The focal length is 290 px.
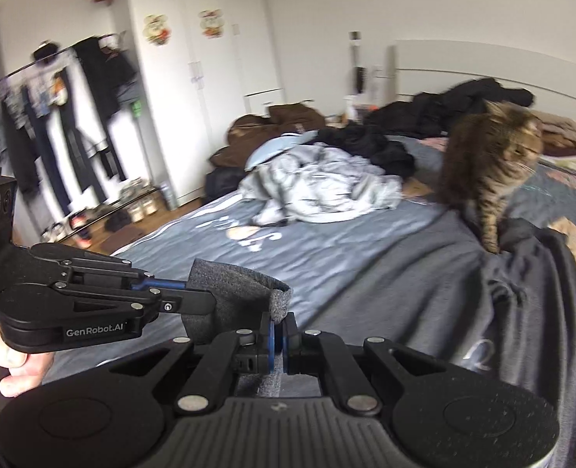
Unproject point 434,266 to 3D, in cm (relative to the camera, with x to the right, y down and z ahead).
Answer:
(23.3, 4.8, 41.7)

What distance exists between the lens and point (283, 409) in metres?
0.053

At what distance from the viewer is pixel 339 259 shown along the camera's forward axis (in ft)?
1.559

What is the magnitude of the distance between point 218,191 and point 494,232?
1.017 m

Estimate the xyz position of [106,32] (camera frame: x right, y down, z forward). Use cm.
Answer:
(-120.4, -140.2, 131.4)

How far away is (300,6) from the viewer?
66.70 inches

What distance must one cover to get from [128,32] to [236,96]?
0.971 metres

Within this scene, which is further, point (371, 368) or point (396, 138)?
point (396, 138)

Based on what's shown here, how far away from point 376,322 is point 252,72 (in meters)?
2.212

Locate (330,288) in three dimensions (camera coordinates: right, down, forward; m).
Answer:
(0.063, 0.080, 0.419)

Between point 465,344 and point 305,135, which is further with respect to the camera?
point 305,135

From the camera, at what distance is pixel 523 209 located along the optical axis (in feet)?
1.771

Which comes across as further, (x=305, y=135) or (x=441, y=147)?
(x=305, y=135)

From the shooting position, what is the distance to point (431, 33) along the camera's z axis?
1.212 metres

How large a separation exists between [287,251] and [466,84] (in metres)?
1.145

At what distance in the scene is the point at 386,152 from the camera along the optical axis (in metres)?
0.702

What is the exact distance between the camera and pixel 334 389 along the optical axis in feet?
0.198

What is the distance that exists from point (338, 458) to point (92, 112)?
75.27 inches

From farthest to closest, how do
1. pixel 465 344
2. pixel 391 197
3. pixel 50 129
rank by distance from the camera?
pixel 50 129
pixel 391 197
pixel 465 344

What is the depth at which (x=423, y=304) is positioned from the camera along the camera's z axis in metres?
0.359

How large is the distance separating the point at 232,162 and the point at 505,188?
101.0 cm

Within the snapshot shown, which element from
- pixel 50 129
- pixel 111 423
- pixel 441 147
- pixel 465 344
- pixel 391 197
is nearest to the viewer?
pixel 111 423

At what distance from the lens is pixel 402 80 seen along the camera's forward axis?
1.444 meters
